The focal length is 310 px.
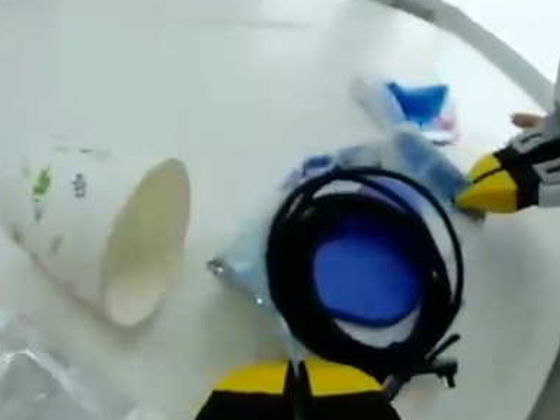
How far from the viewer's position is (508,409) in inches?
5.41

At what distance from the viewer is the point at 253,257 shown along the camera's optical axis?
13.4cm

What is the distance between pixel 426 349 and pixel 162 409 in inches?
5.07

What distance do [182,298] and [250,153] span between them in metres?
0.117

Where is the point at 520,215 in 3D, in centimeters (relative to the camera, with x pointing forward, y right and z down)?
(29.5, 29.3, 0.2)

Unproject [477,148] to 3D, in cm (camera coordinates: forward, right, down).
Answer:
(36.4, 27.5, -9.0)

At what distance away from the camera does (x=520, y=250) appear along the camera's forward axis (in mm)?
250

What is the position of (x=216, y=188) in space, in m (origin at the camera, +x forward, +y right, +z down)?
(0.190, -0.040, -0.014)

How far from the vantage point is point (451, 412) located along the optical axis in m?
0.133

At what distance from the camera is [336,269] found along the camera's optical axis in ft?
0.480

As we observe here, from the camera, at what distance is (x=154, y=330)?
0.128m

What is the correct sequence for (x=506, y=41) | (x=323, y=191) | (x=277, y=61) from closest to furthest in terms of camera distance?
(x=323, y=191)
(x=277, y=61)
(x=506, y=41)

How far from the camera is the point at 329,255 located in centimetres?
14.9

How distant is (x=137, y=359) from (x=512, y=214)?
385 mm

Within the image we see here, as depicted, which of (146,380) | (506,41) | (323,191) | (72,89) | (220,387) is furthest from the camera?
(506,41)

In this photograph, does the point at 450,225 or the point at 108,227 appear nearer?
the point at 108,227

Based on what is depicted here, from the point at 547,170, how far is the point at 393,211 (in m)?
0.134

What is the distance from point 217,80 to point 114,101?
0.327 feet

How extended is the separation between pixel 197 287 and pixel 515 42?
2.551 metres

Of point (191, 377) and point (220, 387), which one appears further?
point (191, 377)

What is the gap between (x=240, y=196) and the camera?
0.627 feet

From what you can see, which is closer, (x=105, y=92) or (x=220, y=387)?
(x=220, y=387)

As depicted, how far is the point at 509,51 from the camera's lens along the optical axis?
1.566 m
